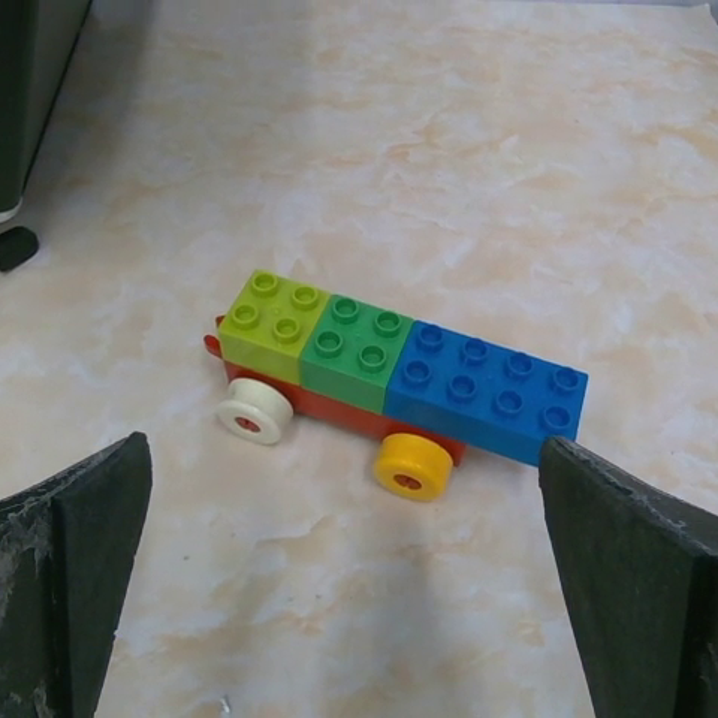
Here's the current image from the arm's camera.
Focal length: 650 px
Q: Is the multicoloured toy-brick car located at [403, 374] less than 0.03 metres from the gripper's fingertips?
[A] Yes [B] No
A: B
